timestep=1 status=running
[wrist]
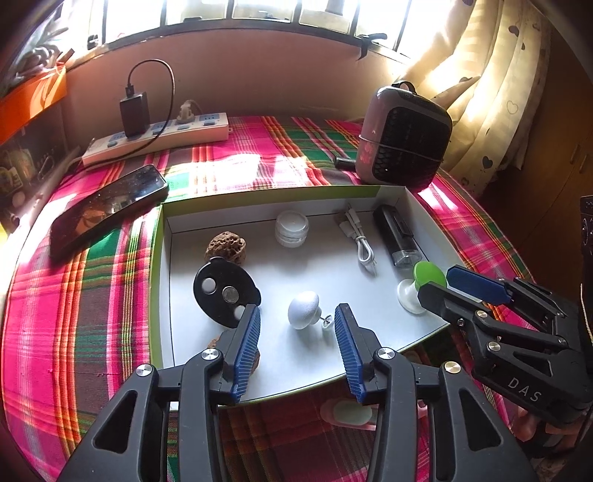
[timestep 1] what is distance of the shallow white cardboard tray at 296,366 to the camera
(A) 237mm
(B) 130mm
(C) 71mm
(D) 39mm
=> (B)
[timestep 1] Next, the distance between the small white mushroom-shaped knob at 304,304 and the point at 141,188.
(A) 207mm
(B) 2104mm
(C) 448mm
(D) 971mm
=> (A)
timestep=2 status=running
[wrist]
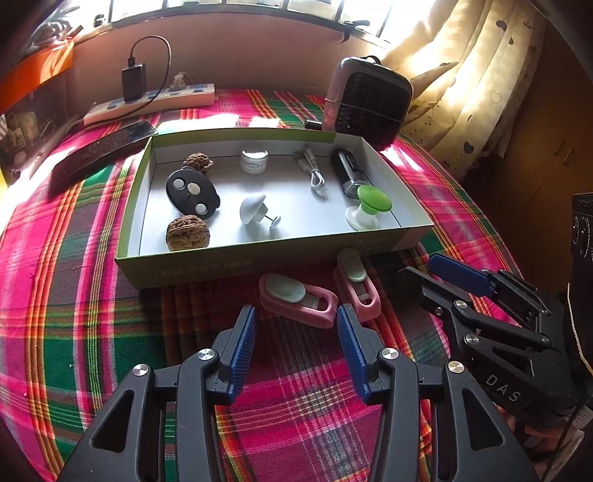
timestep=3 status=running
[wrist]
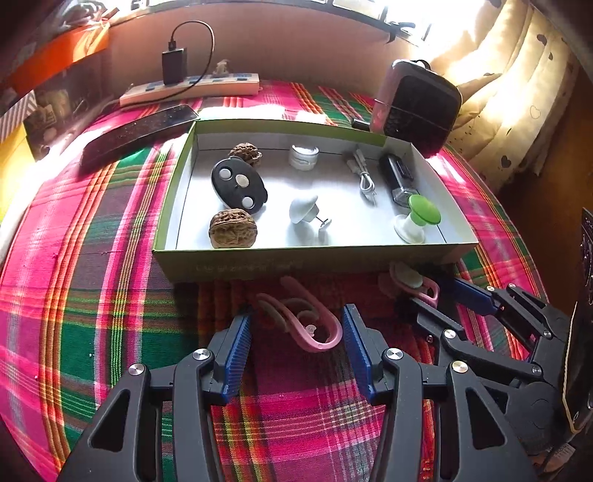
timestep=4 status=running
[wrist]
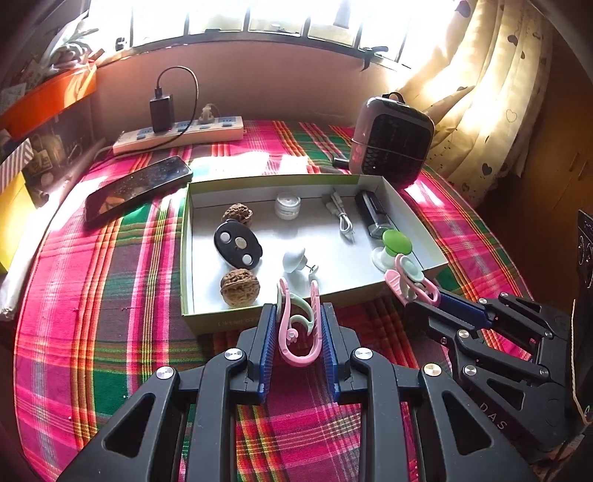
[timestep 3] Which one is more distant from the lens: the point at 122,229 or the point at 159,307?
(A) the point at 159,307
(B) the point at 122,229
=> (B)
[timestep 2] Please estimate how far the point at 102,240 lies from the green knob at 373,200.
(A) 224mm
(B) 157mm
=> (A)
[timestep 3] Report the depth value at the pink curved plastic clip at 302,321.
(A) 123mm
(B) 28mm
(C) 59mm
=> (A)
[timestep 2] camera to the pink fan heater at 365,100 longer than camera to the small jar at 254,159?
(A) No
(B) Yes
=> (B)
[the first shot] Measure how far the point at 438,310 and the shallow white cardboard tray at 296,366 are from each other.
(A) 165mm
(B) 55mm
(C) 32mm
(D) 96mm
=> (D)
